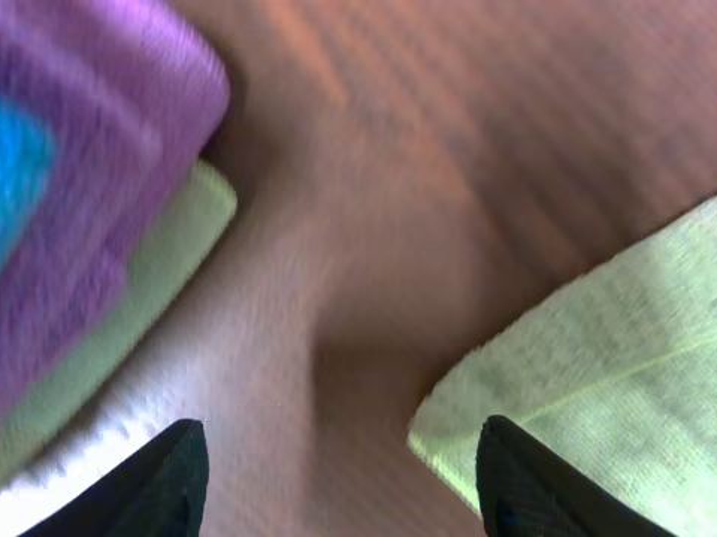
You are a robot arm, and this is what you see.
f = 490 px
Along where the gripper points, the separation between its tips and the purple cloth @ (53, 64) is 0.030 meters.
The alignment correction needed for the purple cloth @ (53, 64) in the gripper frame is 0.053 meters left and 0.067 meters up.
